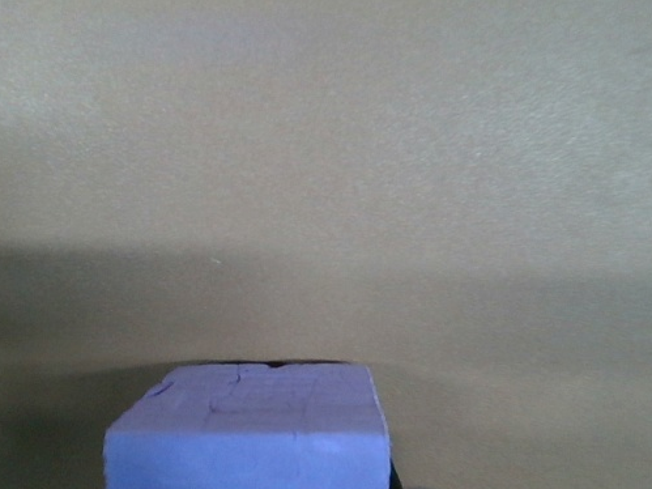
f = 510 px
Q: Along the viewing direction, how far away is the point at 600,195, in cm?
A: 16.8 cm.
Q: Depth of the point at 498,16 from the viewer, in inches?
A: 6.5 in.
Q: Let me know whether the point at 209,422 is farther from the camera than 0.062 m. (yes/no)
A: Yes.
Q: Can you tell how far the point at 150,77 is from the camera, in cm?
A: 16.2 cm.
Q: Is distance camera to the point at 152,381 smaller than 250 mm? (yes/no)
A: Yes.
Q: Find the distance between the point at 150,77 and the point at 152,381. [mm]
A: 100 mm.
